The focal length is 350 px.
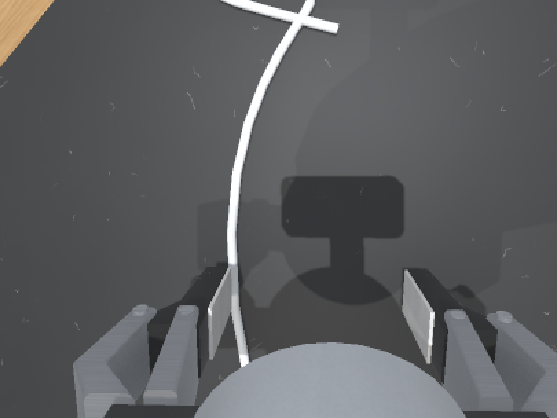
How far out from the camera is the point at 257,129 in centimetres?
15.8

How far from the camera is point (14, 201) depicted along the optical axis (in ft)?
0.614

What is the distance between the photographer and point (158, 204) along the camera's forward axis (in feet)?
0.569

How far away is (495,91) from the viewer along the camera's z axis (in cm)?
13.6

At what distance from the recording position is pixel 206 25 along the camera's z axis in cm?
15.3

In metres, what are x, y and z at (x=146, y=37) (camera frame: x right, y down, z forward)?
(-0.062, -0.081, 0.159)

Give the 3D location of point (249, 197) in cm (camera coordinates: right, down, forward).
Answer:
(-1.3, -0.7, 16.4)

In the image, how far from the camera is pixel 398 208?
0.153 m

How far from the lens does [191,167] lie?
167mm

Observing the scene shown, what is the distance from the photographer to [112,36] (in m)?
0.162

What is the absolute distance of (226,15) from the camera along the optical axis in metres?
0.151
